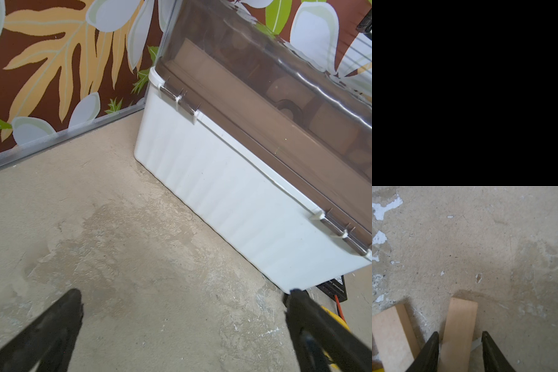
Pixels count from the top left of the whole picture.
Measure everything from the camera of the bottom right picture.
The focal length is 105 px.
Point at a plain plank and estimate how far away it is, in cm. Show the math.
Pixel: (461, 314)
Endpoints: (443, 334), (472, 338)
Apparent size = sqrt((472 - 443)^2 + (338 - 334)^2) = 29 px
Physical size: about 2.5 cm
Depth = focal length * physical size / apparent size = 105 * 2.5 / 29 = 9.1 cm
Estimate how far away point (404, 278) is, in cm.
10.6
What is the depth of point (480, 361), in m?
0.100
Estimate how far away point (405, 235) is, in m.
0.112
